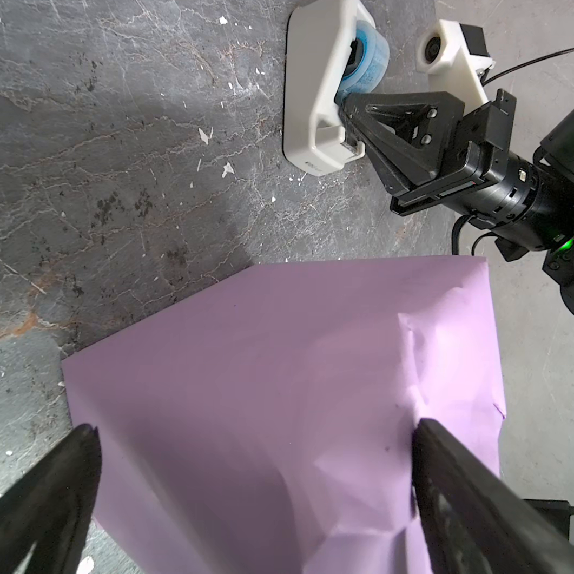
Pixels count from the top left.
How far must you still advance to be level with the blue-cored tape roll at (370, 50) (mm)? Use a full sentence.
The gripper's remaining advance to be level with the blue-cored tape roll at (370, 50) is 222 mm.
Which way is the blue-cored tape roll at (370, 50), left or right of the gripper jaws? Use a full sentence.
Relative to the end effector, the blue-cored tape roll at (370, 50) falls on the right.
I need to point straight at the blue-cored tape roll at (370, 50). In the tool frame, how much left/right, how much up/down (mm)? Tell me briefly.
Shift 85 mm to the right and 85 mm up.
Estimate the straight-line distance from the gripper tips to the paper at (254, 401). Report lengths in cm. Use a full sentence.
The straight-line distance between the gripper tips and the paper at (254, 401) is 1.4 cm.
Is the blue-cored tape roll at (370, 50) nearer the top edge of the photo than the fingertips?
Yes.
